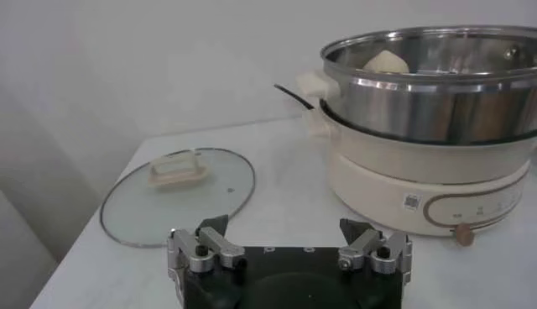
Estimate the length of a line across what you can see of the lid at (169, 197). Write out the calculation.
Real size ≈ 27.7 cm
Opposite edges: (102, 228), (249, 162)
Apparent size = √((249 − 102)² + (228 − 162)²) = 161 px
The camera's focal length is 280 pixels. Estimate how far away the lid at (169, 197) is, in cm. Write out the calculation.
Depth = focal length × real size / apparent size = 280 × 27.7 / 161 = 48.2 cm
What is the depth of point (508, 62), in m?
0.401
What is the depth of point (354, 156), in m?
0.364
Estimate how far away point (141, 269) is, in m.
0.365
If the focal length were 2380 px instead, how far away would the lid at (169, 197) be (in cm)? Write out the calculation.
Depth = focal length × real size / apparent size = 2380 × 27.7 / 161 = 409.5 cm
